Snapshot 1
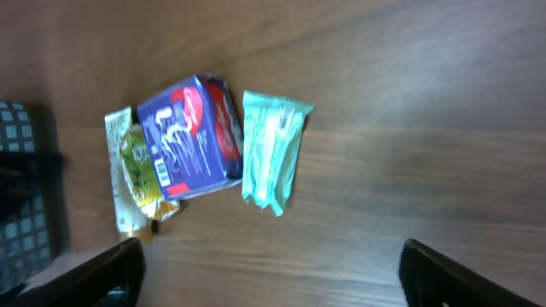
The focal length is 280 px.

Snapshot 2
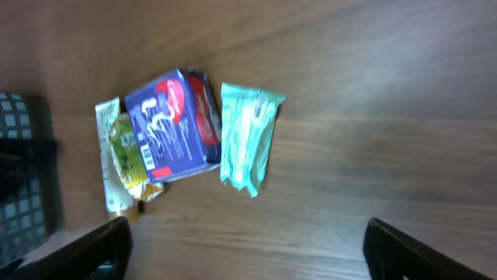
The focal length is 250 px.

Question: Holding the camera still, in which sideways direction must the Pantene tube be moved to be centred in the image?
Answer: right

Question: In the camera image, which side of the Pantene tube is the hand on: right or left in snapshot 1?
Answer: right

